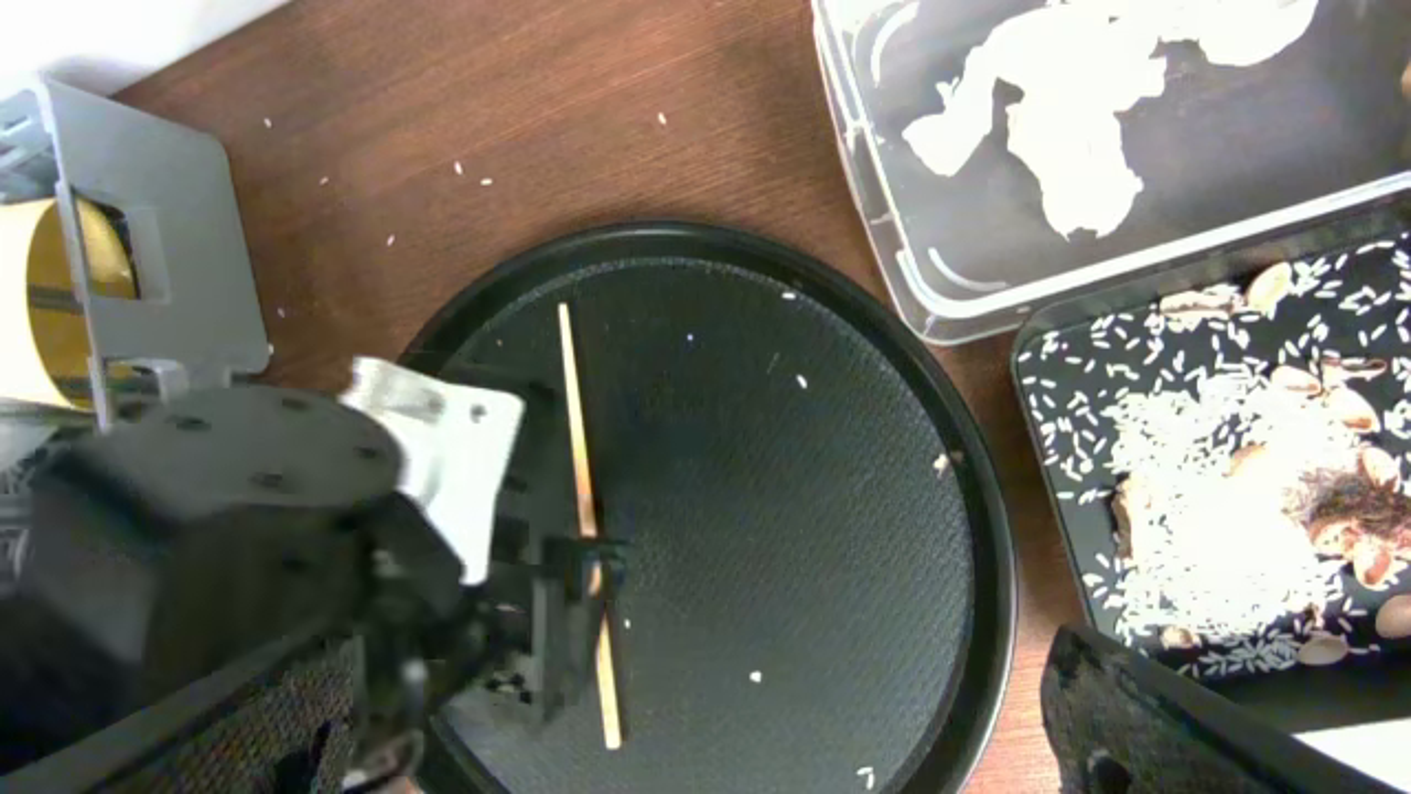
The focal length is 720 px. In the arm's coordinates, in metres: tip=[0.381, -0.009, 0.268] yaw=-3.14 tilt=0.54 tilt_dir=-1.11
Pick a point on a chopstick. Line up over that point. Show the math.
Chopstick: pixel (565, 323)
Where the gripper would land: (842, 495)
Offset right in the image ≈ -0.152 m
Offset up in the image ≈ 0.091 m
Image right, in the arm's axes = (cos(yaw), sin(yaw)) = (cos(-3.14), sin(-3.14)) = (-1.000, -0.002)
Image up, in the arm's axes = (-sin(yaw), cos(yaw)) = (0.002, -1.000)
Move = offset right × image right + offset up × image up = -0.152 × (-1.000, -0.002) + 0.091 × (0.002, -1.000) = (0.152, -0.091) m
Target = tip + move = (0.381, -0.009) + (0.152, -0.091) = (0.533, -0.100) m
Length of the move = √(0.152² + (-0.091)²) = 0.177 m
Lined up to begin with (within 0.02 m)? 0.177 ≥ 0.02, so no
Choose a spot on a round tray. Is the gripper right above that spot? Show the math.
Round tray: pixel (816, 603)
Where the gripper would land: (842, 495)
Offset right in the image ≈ -0.012 m
Offset up in the image ≈ -0.054 m
Image right, in the arm's axes = (cos(yaw), sin(yaw)) = (cos(-3.14), sin(-3.14)) = (-1.000, -0.002)
Image up, in the arm's axes = (-sin(yaw), cos(yaw)) = (0.002, -1.000)
Move = offset right × image right + offset up × image up = -0.012 × (-1.000, -0.002) + (-0.054) × (0.002, -1.000) = (0.012, 0.054) m
Target = tip + move = (0.381, -0.009) + (0.012, 0.054) = (0.393, 0.045) m
Length of the move = √(0.012² + 0.054²) = 0.055 m
Lined up (within 0.02 m)? 0.055 ≥ 0.02, so no
